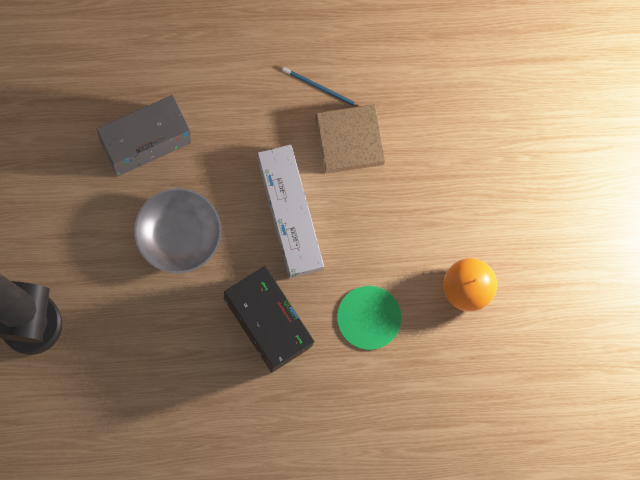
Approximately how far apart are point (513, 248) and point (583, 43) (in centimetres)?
34.1

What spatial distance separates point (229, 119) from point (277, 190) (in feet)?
0.46

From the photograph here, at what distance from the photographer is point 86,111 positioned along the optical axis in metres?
2.40

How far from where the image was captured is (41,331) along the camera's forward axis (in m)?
2.19

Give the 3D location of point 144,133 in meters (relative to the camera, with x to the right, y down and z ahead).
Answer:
(-0.253, -0.153, 2.320)

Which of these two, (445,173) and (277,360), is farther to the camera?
(445,173)

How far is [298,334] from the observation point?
7.485 feet

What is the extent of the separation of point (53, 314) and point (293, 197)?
1.266 feet

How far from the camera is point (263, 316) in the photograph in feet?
7.49

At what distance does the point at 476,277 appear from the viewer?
7.616 feet

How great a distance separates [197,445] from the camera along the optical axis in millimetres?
2322

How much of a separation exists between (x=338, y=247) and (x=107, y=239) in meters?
0.34

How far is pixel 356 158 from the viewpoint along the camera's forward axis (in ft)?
7.82

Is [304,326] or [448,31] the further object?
[448,31]

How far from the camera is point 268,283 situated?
229.2cm

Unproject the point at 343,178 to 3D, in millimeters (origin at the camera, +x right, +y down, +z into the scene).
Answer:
(35, -92, 2408)
